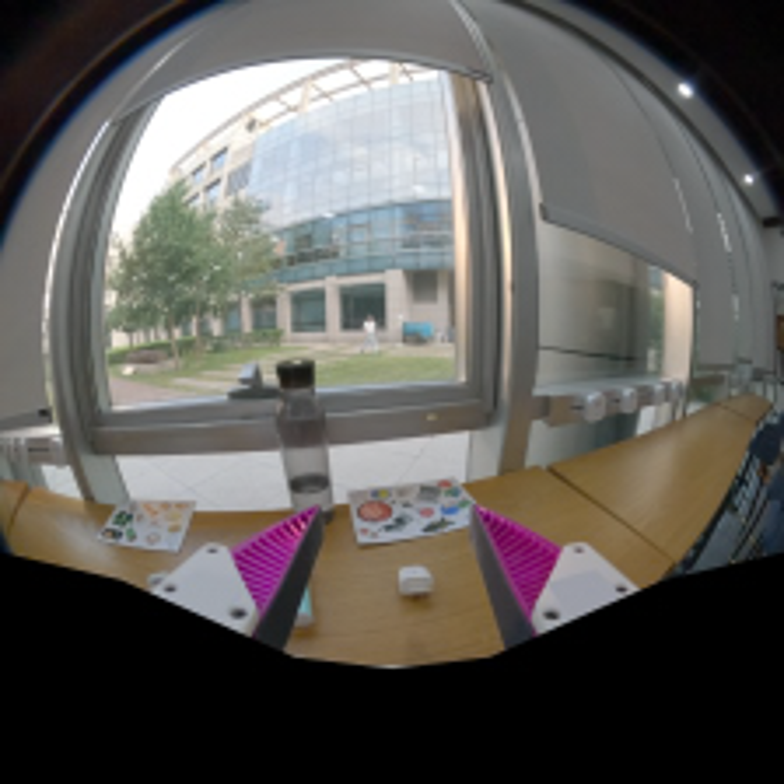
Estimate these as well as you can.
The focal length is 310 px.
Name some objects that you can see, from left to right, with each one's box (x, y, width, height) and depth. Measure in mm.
1. green tree: [108, 182, 123, 182], 447 mm
2. green tree: [214, 196, 62, 102], 476 mm
3. clear water bottle: [276, 360, 56, 162], 397 mm
4. light blue object: [294, 588, 21, 38], 248 mm
5. sticker sheet: [346, 480, 130, 66], 474 mm
6. light blue object: [402, 322, 32, 21], 594 mm

